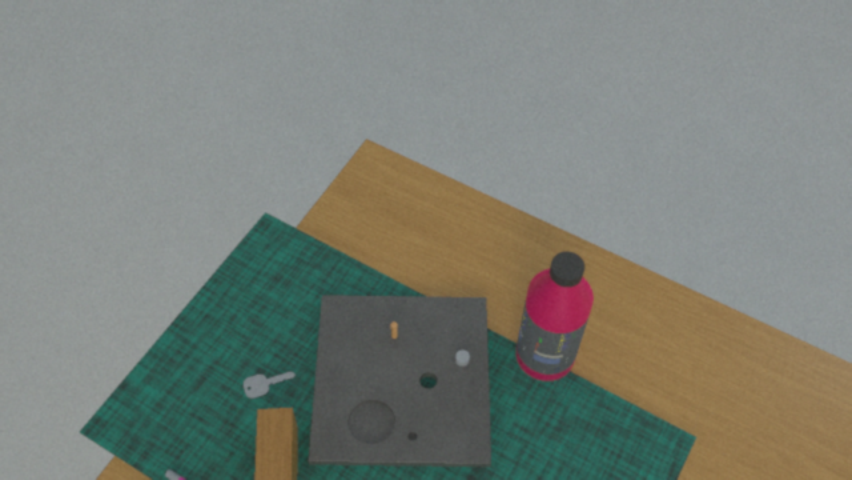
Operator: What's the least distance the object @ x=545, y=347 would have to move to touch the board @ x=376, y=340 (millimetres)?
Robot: 29
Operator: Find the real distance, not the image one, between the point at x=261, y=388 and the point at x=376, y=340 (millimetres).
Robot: 125
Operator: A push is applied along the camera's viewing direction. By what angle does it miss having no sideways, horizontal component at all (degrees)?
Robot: 34
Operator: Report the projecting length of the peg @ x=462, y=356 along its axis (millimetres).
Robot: 8
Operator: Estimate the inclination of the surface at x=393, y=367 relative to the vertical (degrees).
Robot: 90
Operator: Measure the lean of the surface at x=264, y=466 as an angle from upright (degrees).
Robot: 90
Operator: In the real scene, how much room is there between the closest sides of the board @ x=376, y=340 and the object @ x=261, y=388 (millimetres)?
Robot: 22
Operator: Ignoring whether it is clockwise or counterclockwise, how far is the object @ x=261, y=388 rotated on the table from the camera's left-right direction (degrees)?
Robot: 20
